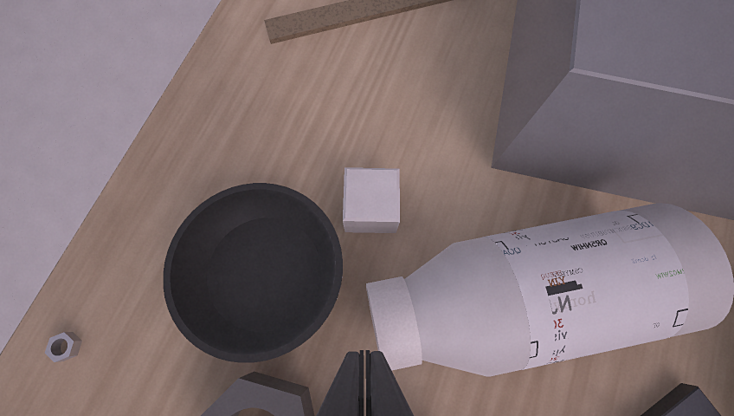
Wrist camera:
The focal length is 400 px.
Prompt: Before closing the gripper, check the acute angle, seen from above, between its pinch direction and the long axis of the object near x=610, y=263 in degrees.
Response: 10

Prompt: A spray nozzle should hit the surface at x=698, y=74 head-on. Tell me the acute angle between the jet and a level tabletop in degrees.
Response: 90

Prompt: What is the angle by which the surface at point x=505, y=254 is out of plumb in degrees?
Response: 53

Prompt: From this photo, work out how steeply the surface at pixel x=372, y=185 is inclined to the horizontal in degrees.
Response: 0

